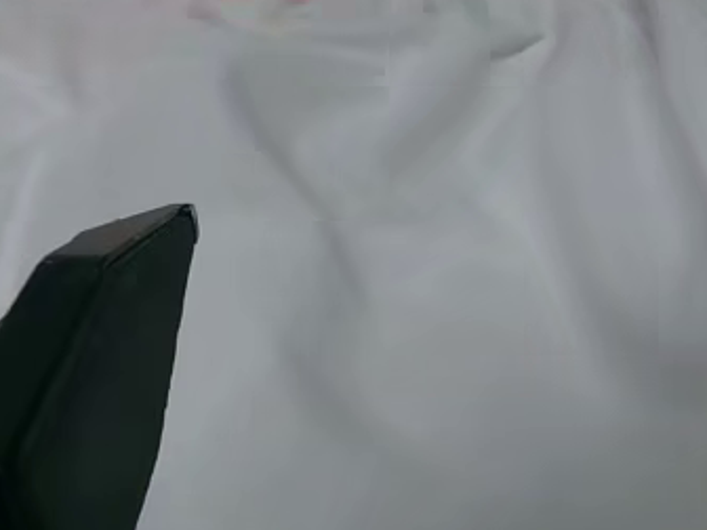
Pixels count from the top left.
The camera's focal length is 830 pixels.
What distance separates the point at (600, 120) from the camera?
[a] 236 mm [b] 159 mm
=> a
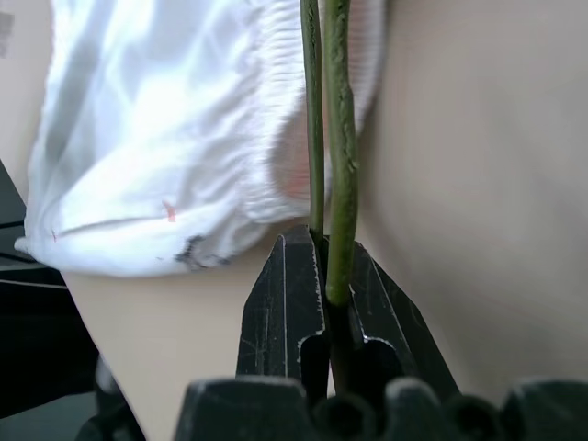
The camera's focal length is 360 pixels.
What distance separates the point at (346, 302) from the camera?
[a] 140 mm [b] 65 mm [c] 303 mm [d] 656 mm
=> b
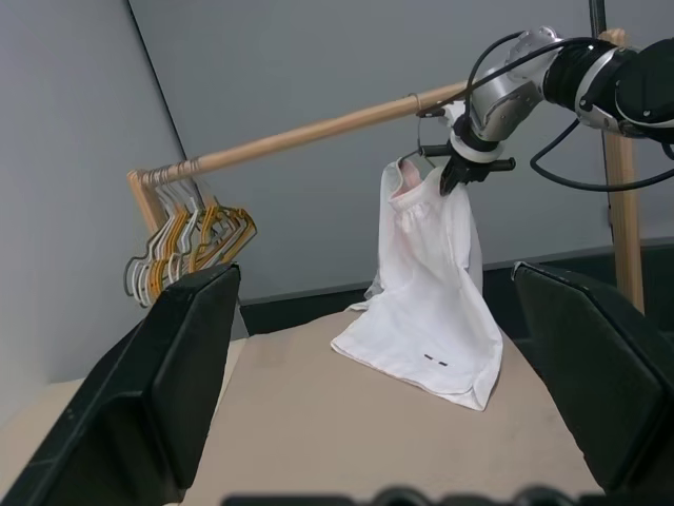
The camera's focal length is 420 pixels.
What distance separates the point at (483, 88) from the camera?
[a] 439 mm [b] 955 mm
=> a
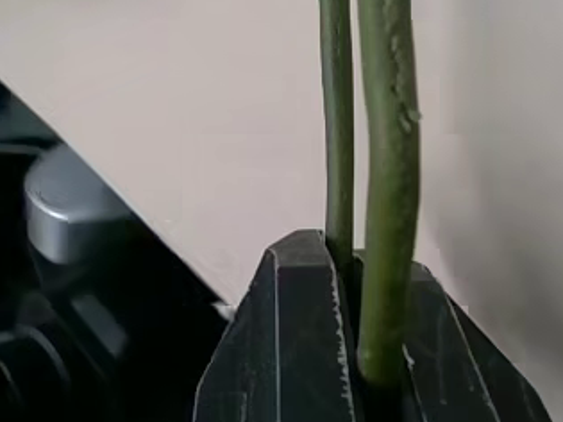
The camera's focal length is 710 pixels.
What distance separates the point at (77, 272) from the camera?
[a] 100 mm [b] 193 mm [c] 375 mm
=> c
